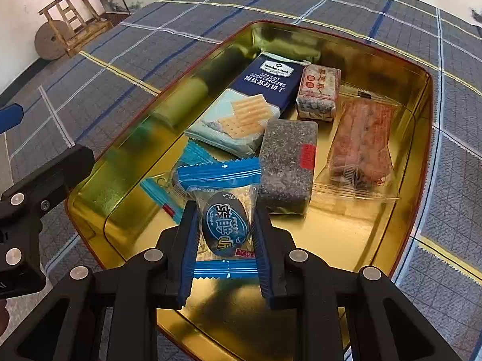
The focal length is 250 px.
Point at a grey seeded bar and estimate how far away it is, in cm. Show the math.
Pixel: (288, 148)
Opposite edges: (281, 213), (291, 120)
Span in the image = √((291 - 281)² + (213 - 120)²) = 94 px
Physical span ≈ 6.2 cm
Depth = focal length × physical span / span in the image = 250 × 6.2 / 94 = 16.5 cm
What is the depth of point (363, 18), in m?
0.289
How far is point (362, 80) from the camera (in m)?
0.197
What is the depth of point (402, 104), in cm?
17.7
